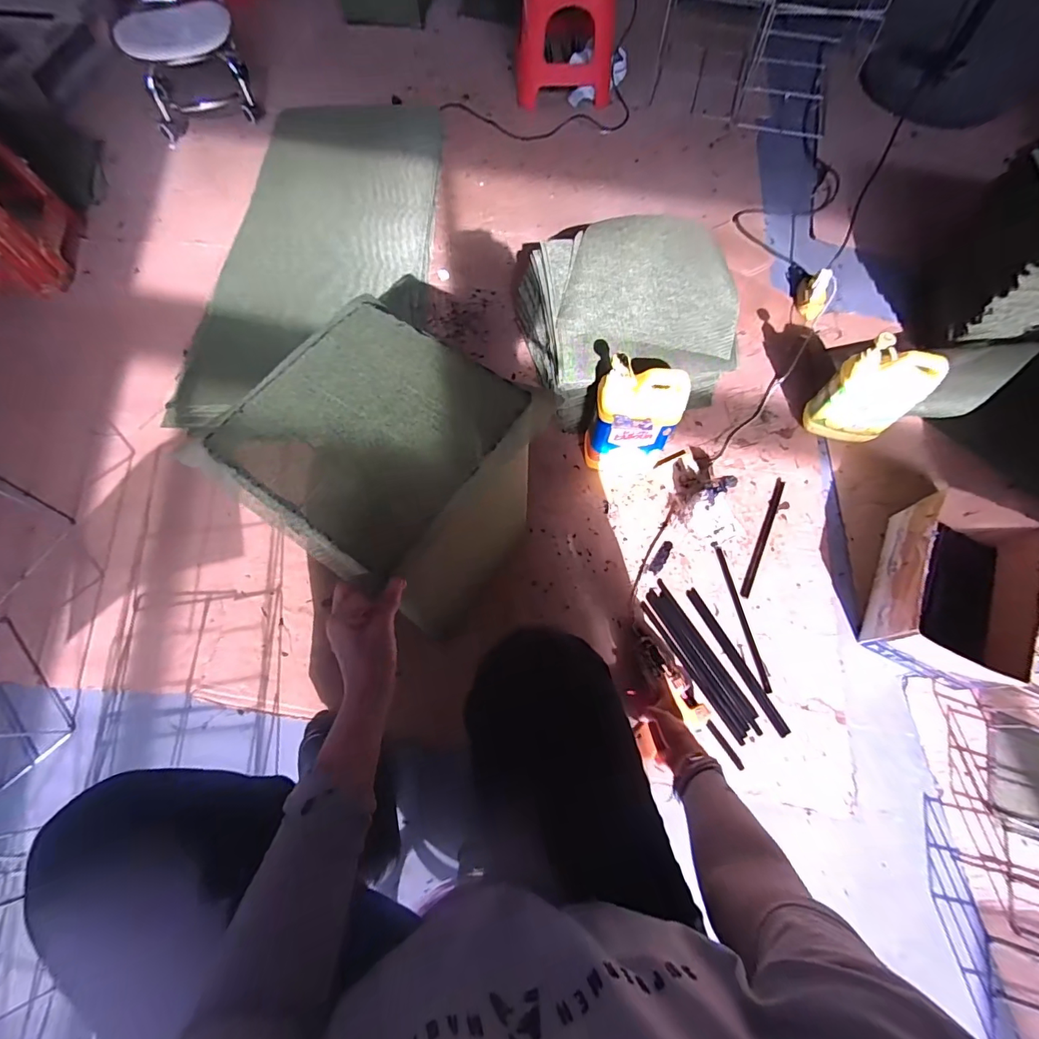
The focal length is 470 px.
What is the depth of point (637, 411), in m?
0.83
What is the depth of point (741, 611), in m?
0.87
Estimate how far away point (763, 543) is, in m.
0.93
